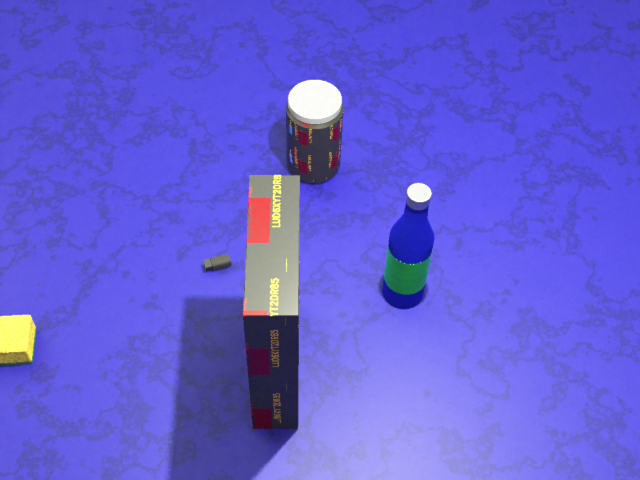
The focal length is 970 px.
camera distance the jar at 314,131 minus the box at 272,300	0.36m
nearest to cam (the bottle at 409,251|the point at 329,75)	the bottle at 409,251
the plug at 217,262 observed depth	1.40m
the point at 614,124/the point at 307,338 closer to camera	the point at 307,338
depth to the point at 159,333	1.35m
